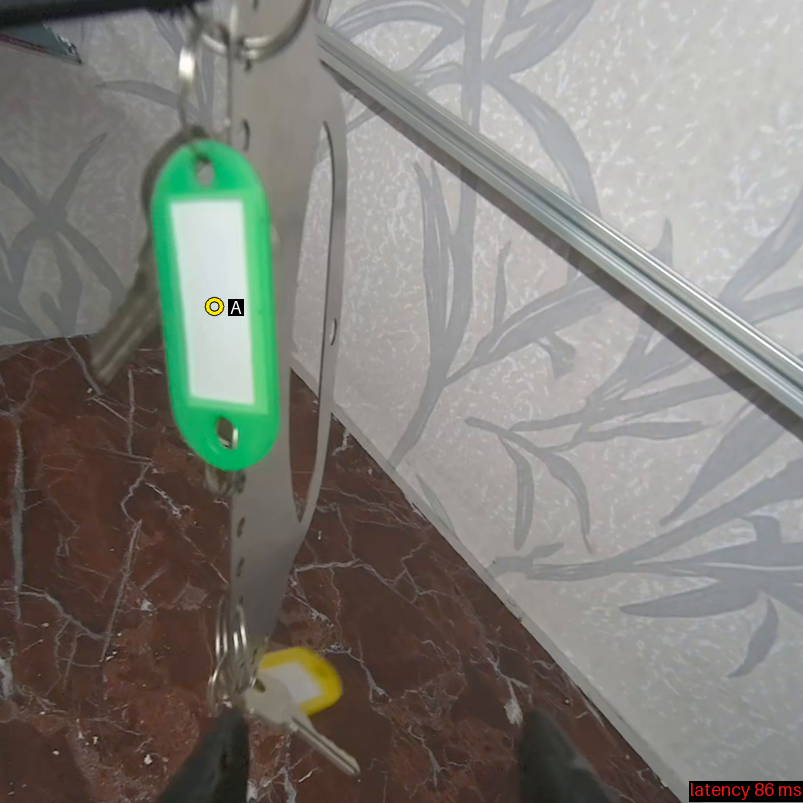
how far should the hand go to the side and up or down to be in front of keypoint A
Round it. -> Left: 2 cm; up: 7 cm
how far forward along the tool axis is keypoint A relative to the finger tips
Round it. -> 2 cm
